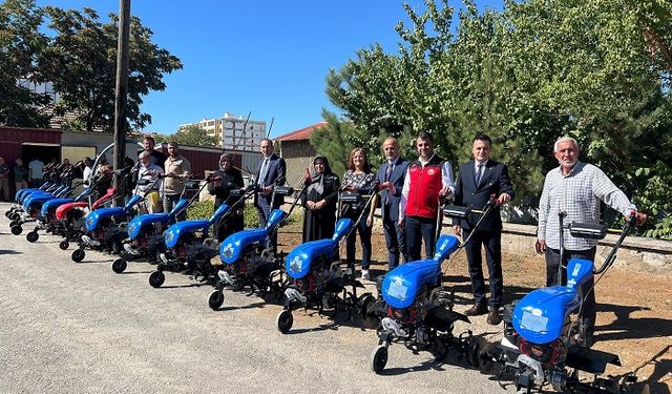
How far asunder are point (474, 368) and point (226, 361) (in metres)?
1.94

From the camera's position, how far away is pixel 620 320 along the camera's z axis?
201 inches

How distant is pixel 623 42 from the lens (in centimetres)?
722

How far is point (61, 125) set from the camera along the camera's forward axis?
27.9 meters

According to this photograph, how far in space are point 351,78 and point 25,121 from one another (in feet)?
61.4

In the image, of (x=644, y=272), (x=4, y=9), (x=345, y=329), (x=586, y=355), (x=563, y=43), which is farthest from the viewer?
(x=4, y=9)

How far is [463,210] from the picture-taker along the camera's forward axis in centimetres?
440

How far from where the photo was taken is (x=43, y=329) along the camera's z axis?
4.73 m

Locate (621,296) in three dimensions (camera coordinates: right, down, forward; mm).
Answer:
(3329, 1165, 6027)

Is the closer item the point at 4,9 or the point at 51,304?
the point at 51,304

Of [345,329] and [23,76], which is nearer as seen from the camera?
[345,329]

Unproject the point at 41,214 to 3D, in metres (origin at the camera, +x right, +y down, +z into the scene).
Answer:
(-5.29, 0.32, 9.27)

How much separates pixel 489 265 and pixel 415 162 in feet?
4.51

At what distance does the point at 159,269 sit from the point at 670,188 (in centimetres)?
780

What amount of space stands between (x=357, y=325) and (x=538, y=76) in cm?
677

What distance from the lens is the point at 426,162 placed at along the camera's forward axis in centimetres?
539

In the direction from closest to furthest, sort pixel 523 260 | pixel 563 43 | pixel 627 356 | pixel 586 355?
1. pixel 586 355
2. pixel 627 356
3. pixel 523 260
4. pixel 563 43

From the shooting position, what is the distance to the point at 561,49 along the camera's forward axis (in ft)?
32.4

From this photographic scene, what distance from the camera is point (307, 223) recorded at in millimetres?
6414

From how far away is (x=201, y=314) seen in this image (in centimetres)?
529

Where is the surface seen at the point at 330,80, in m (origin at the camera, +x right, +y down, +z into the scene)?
(-0.14, -2.84, 12.56)

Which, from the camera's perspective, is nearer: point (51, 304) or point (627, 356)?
point (627, 356)

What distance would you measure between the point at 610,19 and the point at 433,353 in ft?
18.8
